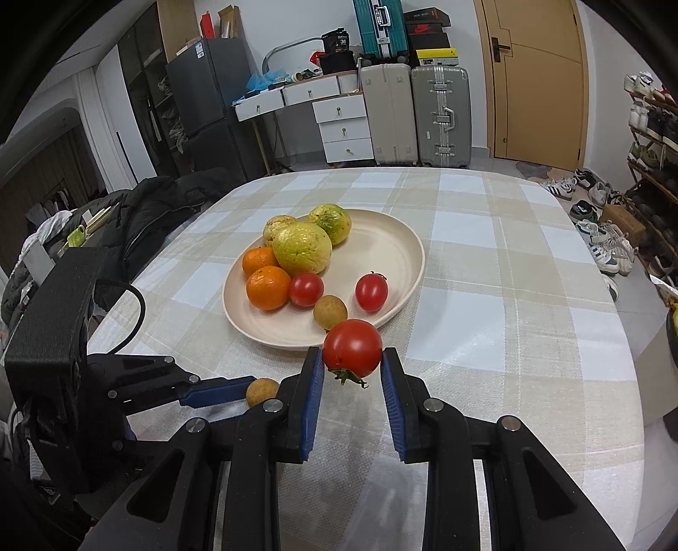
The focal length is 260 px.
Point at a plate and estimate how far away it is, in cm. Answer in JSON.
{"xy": [384, 246], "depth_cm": 27.8}
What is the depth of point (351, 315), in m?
0.223
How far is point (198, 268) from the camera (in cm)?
33.1
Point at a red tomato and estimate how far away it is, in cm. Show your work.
Pixel: (351, 349)
Edge pixels: (348, 378), (356, 319)
Size in pixels = sqrt((356 - 348)**2 + (378 - 319)**2) = 60 px
Real size ~ 2.9 cm
Depth = focal length * real size / size in pixels = 260 * 2.9 / 60 = 12.6 cm
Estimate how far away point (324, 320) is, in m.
0.198
